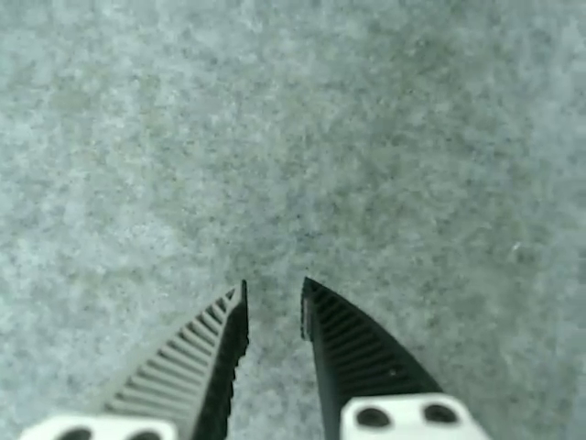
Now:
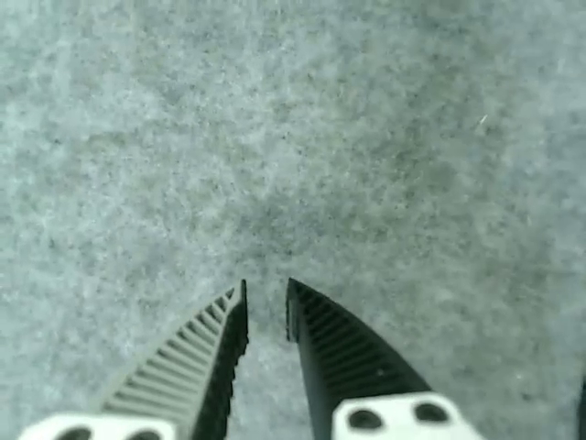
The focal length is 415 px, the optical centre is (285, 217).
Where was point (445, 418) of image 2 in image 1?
on the gripper
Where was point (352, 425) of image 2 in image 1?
on the gripper
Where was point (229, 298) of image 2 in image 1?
on the gripper
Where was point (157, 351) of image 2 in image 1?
on the gripper
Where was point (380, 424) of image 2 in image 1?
on the gripper
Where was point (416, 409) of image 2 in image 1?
on the gripper
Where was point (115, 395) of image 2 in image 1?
on the gripper
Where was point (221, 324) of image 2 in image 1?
on the gripper
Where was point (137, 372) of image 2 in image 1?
on the gripper
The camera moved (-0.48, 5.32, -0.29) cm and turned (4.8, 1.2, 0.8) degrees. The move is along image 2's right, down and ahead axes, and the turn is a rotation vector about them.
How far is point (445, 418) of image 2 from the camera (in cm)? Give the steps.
In image 1: it moves with the camera, so can't triangulate
Estimated depth ≈ 7.3 cm
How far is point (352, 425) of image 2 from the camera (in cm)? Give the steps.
In image 1: it moves with the camera, so can't triangulate
Estimated depth ≈ 7.2 cm
